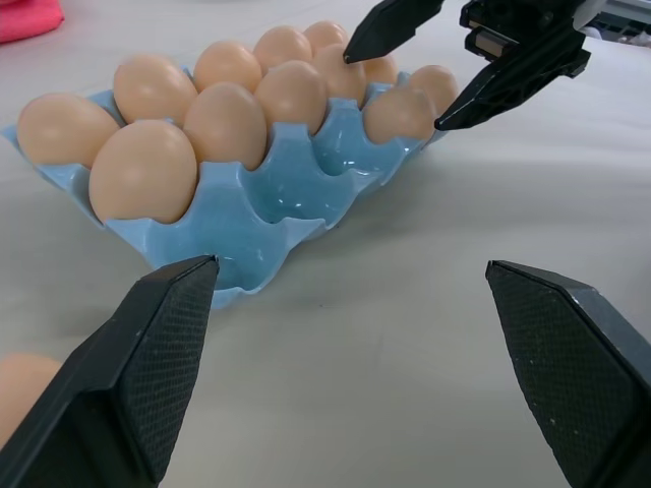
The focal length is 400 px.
point (204, 173) further from lens than point (445, 76) no
Straight-line distance, point (445, 76) to point (204, 173)? I need it in centimeters. 16 cm
How far away from the viewer does point (141, 424) sit? I need it in centimeters. 6 cm
Which is nearest the camera out of point (556, 415) and point (316, 48)? point (556, 415)
How much larger is the depth of point (390, 67) than that of point (303, 228)? I need it in centimeters. 10 cm
In the actual world, point (316, 48) is how far from point (141, 424)? I need it in centimeters. 25 cm
